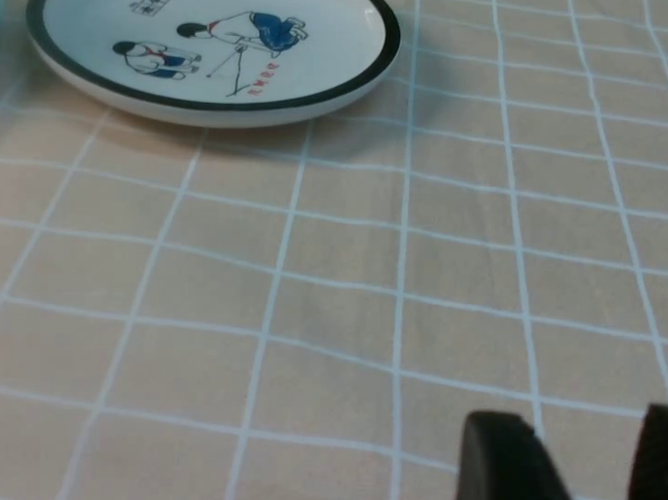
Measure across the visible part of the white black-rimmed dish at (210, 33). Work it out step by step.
True size ≈ 18.9 cm
Edge pixels: (30, 33), (400, 33)
Size in pixels = 400 - 30 = 370 px
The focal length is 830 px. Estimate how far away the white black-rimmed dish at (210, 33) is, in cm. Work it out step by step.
Depth = focal length × true size / size in pixels = 830 × 18.9 / 370 = 42.4 cm
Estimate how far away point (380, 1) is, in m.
0.470
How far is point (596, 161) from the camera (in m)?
0.412
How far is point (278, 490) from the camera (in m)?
0.259
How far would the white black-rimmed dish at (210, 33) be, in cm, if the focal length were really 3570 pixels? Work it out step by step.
Depth = focal length × true size / size in pixels = 3570 × 18.9 / 370 = 182.4 cm
